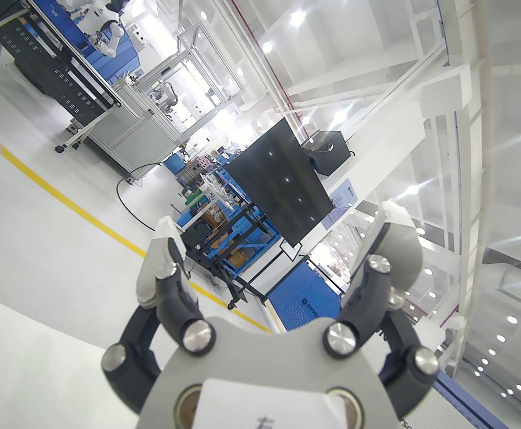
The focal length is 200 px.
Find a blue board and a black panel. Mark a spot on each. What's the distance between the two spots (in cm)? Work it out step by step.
Blue board: at (309, 301), depth ≈ 303.1 cm
Black panel: at (281, 183), depth ≈ 220.9 cm
Offset in the image plane ≈ 179.7 cm
Depth offset = 303.1 - 220.9 = 82.2 cm
Straight-line distance = √(offset in the image plane² + depth offset²) = √(179.7² + 82.2²) = 197.6 cm
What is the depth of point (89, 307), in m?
0.94
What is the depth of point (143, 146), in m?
2.33
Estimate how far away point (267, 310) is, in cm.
336.9
